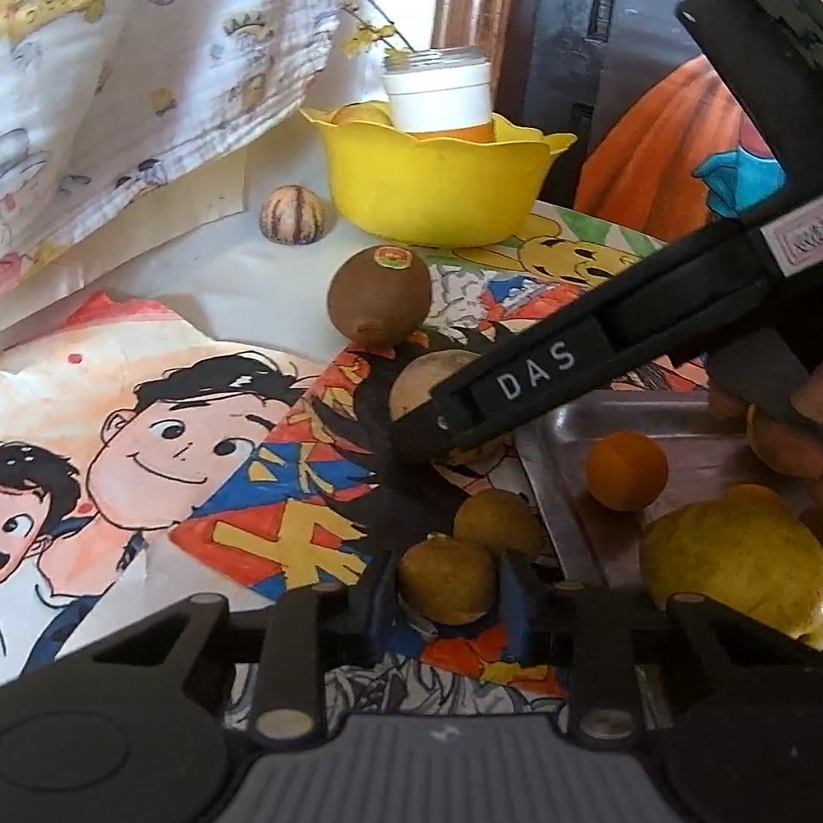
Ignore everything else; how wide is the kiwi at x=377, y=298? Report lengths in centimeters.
5.1 cm
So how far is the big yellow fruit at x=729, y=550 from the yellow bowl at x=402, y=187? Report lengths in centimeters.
32.3 cm
